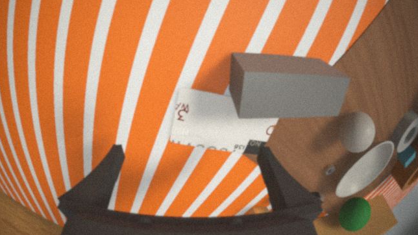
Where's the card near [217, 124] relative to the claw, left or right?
Right
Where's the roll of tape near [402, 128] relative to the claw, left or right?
Right
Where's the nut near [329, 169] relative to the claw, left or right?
Right
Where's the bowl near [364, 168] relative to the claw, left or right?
Right
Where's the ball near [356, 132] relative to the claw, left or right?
Right
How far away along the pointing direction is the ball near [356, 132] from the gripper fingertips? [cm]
About 1.1 centimetres
